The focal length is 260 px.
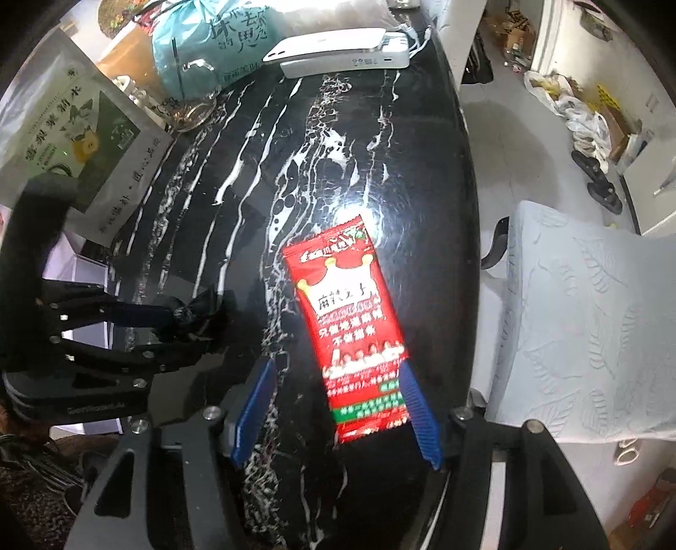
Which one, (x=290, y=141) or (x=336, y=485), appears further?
(x=290, y=141)

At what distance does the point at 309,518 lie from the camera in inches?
5.90

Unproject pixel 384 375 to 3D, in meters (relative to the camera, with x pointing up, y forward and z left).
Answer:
(-0.046, 0.148, -0.029)

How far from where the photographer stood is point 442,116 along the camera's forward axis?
18.6cm

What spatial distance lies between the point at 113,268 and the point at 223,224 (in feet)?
0.69

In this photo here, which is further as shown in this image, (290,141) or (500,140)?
(500,140)

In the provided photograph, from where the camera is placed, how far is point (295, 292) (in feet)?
0.61

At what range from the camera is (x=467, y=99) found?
3.371 ft

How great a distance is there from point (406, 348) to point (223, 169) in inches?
9.78

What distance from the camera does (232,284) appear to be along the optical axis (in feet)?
0.67

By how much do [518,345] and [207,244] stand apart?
0.49 m

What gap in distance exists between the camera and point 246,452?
0.229ft

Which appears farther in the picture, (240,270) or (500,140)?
(500,140)

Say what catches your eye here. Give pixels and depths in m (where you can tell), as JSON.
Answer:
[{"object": "clear glass", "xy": [190, 110]}, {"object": "white paper bag", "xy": [72, 140]}, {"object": "pale grey leaf-patterned cushion", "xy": [583, 330]}, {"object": "red snack packet", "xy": [351, 322], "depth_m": 0.159}, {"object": "teal plastic bag", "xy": [211, 47]}]

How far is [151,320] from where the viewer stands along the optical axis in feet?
0.46

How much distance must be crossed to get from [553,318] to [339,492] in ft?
1.54

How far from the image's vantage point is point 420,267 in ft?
0.55

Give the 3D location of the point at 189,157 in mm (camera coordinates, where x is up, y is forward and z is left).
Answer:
(181, 263, 186)
